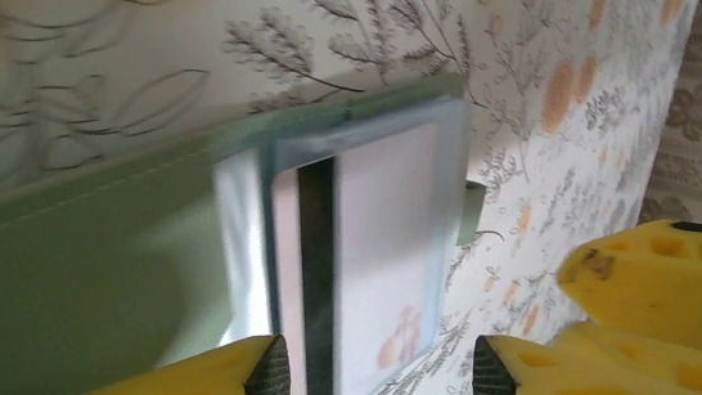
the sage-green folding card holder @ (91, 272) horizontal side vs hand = left
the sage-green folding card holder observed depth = 8.7 cm
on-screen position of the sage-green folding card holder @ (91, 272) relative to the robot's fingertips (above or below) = above
